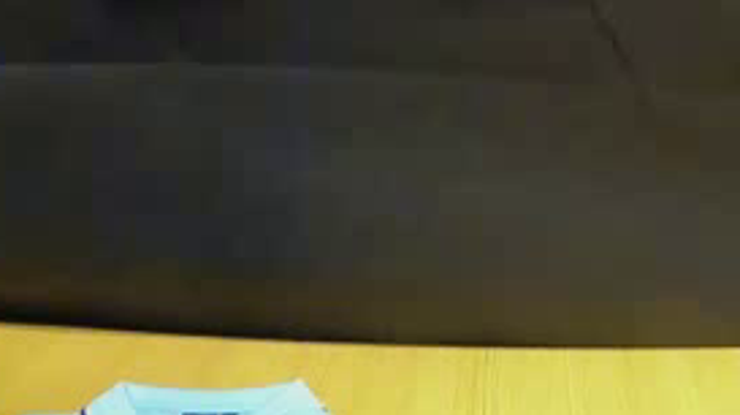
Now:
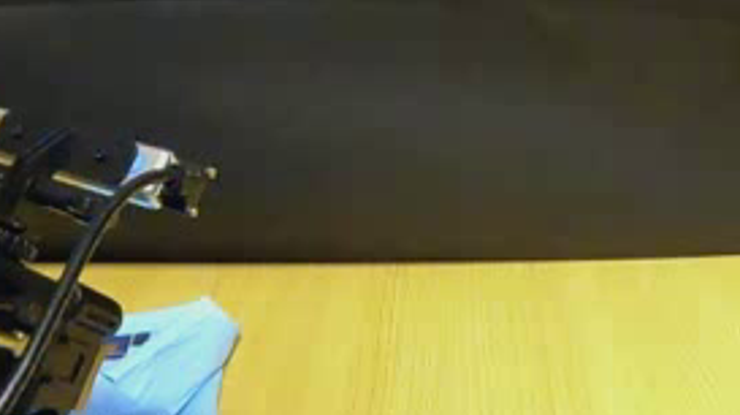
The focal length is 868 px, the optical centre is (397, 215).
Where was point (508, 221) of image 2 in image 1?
[606, 305]
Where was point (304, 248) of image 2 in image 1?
[392, 325]
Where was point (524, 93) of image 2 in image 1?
[633, 177]
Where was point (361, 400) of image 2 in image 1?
out of view
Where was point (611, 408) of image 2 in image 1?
out of view
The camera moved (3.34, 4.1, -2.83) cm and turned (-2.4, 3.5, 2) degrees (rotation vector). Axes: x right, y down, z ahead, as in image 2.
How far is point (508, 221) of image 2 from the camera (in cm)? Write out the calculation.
In image 1: (606, 305)
Lens distortion: too large to triangulate
Depth by eye ~ 68.9 cm
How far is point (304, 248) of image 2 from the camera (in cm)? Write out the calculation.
In image 1: (392, 325)
Lens distortion: too large to triangulate
Depth by eye ~ 71.5 cm
